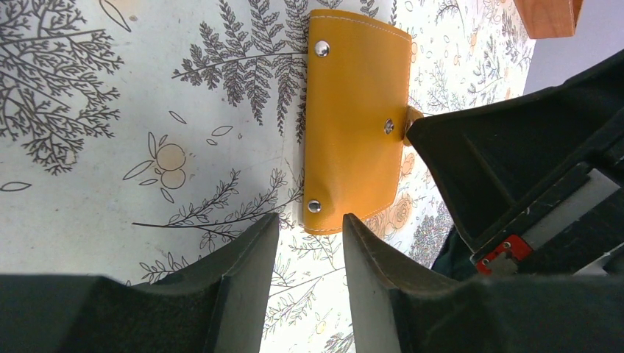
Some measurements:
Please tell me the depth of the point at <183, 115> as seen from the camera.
4.3 in.
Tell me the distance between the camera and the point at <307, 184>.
6.2 in.
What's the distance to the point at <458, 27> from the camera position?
10.2 in.
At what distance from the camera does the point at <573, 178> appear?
3.6 in.
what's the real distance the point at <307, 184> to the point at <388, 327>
4.0 in.
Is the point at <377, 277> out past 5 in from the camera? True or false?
False.
